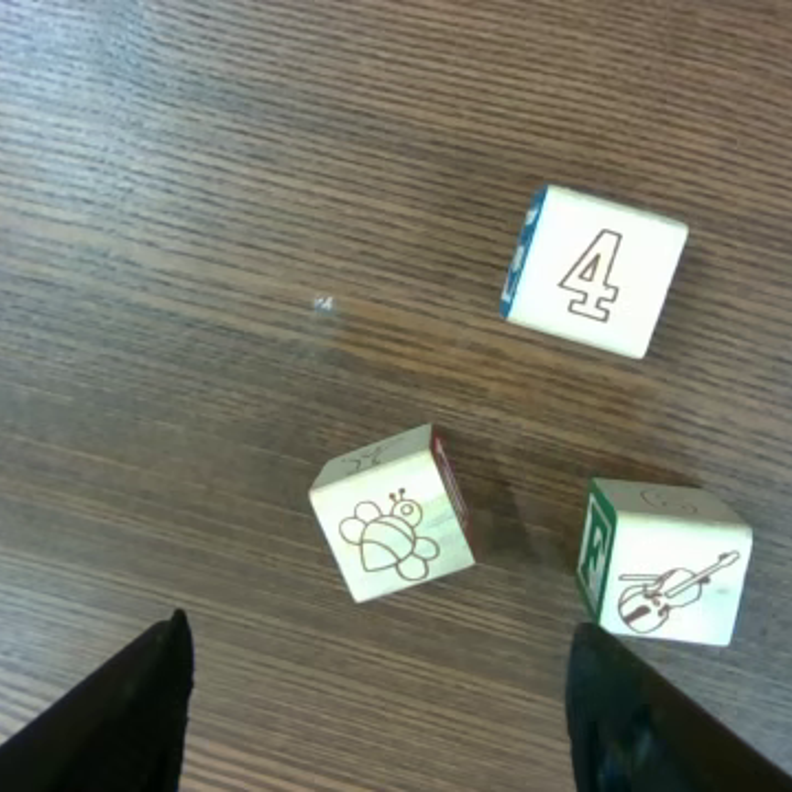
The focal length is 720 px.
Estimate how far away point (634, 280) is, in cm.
14.8
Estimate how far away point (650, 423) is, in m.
0.183
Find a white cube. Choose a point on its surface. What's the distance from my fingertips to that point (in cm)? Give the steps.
Where the fingertips would meet: at (376, 656), depth ≈ 9.5 cm
White cube: at (597, 249), depth ≈ 14.7 cm
Forward = object depth − fingertip depth = 14.7 − 9.5 = 5.2 cm
Right of the fingertips ≈ 4.5 cm
Down from the fingertips ≈ -6.5 cm
Distance = √(forward² + right² + down²) = √(5.2² + 4.5² + (-6.5)²) = 9.5 cm
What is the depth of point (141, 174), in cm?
18.3
